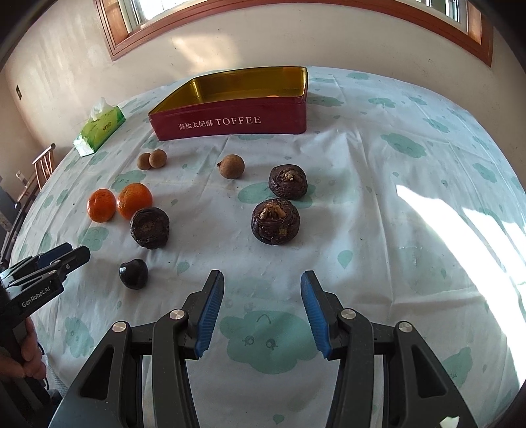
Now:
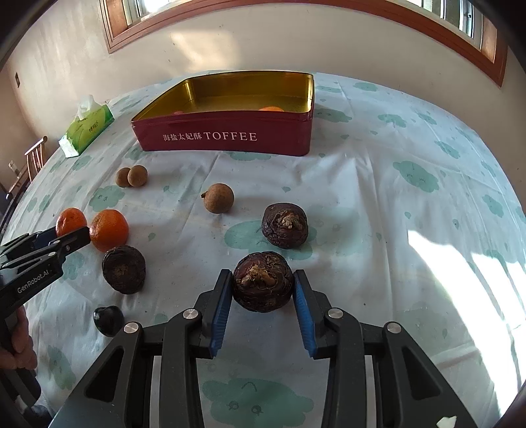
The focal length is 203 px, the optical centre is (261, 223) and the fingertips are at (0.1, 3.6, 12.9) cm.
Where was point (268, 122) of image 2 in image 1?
[269, 107]
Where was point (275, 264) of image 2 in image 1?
[284, 204]
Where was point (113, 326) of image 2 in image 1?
[137, 278]
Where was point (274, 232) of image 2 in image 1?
[279, 185]
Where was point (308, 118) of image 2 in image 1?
[302, 100]
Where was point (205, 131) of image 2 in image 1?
[216, 118]
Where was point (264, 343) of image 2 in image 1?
[275, 276]
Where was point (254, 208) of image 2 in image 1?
[262, 173]
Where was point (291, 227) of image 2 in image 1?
[292, 179]
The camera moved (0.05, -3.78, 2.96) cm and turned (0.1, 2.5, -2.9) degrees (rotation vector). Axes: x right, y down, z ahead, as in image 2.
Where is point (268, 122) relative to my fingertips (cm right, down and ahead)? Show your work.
In image 1: (269, 107)
Lens distortion: too large to triangulate
Depth by eye: about 18.1 cm
Right of the camera: about 0.7 cm
Down from the camera: about -9.8 cm
From the fingertips = (right, down, depth) - fingertips = (0.7, -9.8, 18.1) - (0.1, 3.6, 12.9) = (0.6, -13.4, 5.2) cm
Between the fingers? no
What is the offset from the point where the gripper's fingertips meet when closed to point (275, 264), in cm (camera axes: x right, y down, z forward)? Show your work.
In image 1: (284, 204)
Lens distortion: small
Corrected for the turn = (284, 204) rotated by (-0.1, -2.5, 2.9) degrees = (276, 205)
Disparity in y = 205 - 264 = -59 px
Pixels from centre = 205 - 223 = -18 px
Depth = (focal length * move down - pixels from centre * move ahead) / disparity = (203 * (-3.78) - (-18) * 2.96) / (-59) = (-767.34 - (-53.28)) / (-59) = -714.06 / (-59) = 12.1 cm
Right of the camera = (x - centre x) * depth / focal length = (275 - 261) * 12.1 / 203 = 0.8 cm
Down from the camera = (y - centre y) * depth / focal length = (264 - 223) * 12.1 / 203 = 2.4 cm
From the fingertips = (right, down, depth) - fingertips = (0.8, 2.4, 12.1) - (0.1, 3.6, 12.9) = (0.7, -1.2, -0.8) cm
Between the fingers? maybe
